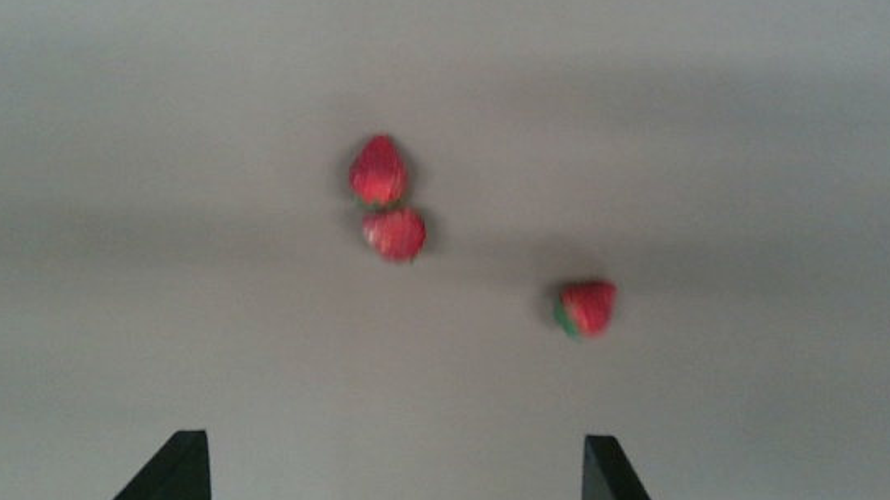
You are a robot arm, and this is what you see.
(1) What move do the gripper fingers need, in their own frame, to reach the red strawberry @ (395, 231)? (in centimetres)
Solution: left: 1.4, up: 3.1, forward: 18.6
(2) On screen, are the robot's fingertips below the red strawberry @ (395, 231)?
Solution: yes
